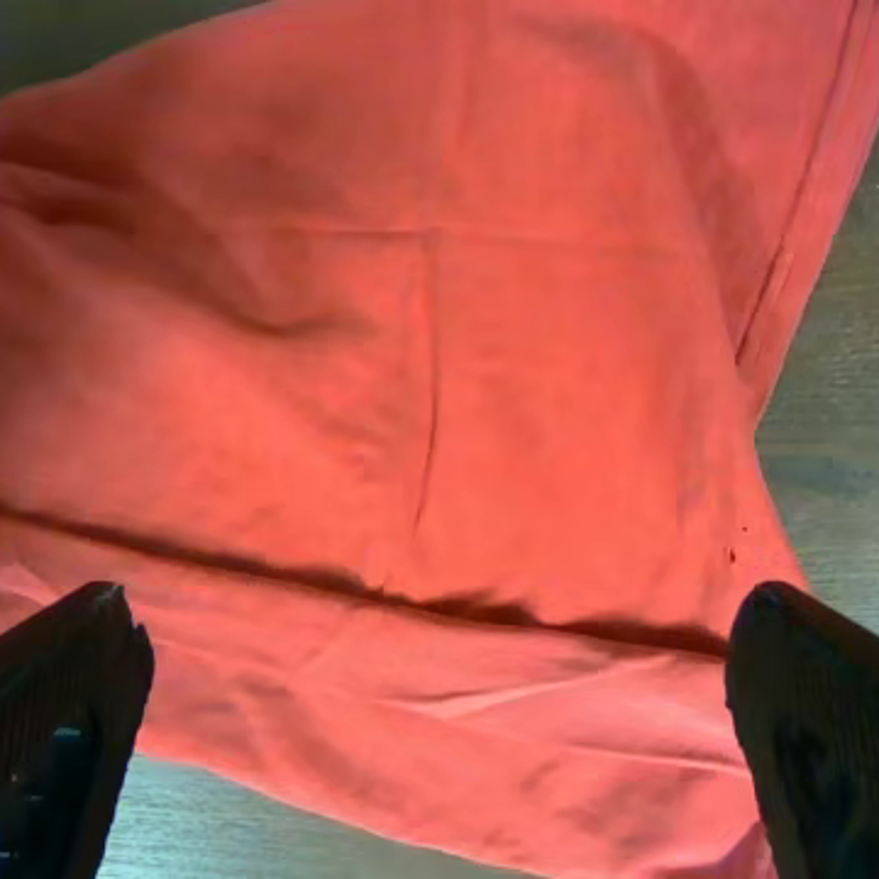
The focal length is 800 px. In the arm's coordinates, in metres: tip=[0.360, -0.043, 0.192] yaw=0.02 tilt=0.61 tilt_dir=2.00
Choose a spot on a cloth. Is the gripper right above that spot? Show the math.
Cloth: at (286, 338)
Spot straight below the gripper: (584, 602)
Offset right in the picture ≈ -0.115 m
Offset up in the picture ≈ 0.102 m
Picture right, in the arm's axes = (cos(yaw), sin(yaw)) = (cos(0.02), sin(0.02)) = (1.000, 0.020)
Picture up, in the arm's axes = (-sin(yaw), cos(yaw)) = (-0.020, 1.000)
Move = offset right × picture right + offset up × picture up = -0.115 × (1.000, 0.020) + 0.102 × (-0.020, 1.000) = (-0.117, 0.100) m
New position = tip + move = (0.360, -0.043) + (-0.117, 0.100) = (0.243, 0.057) m
Distance to move = √((-0.117)² + 0.100²) = 0.154 m
Lined up (within 0.02 m)? 0.154 ≥ 0.02, so no
